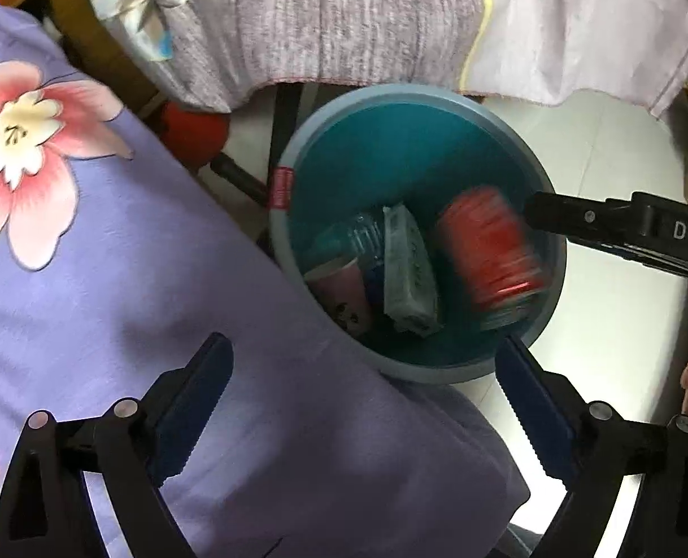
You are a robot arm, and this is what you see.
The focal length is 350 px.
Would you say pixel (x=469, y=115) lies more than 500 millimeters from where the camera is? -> no
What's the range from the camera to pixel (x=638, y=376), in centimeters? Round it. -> 69 centimeters
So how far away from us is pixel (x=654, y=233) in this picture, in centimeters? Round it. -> 9 centimeters
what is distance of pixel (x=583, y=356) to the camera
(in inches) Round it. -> 27 inches
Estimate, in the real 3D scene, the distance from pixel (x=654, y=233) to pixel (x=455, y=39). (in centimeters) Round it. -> 27 centimeters
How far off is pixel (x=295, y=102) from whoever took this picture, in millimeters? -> 390 millimeters
